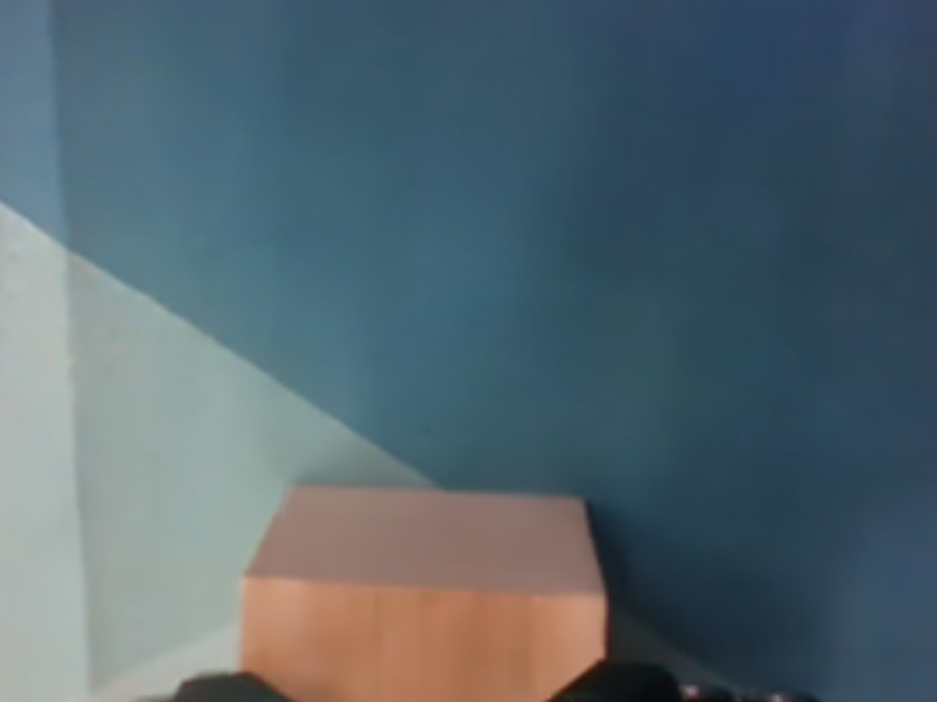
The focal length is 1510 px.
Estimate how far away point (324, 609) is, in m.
0.208
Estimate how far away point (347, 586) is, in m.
0.208
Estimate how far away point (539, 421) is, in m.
0.290
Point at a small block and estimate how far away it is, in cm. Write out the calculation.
Position in the image: (424, 612)
Endpoints: (243, 614), (609, 614)
Span in the image = 609 - 243 = 366 px
True span ≈ 5.0 cm
Distance = focal length · true span / span in the image = 1510 · 5.0 / 366 = 20.6 cm
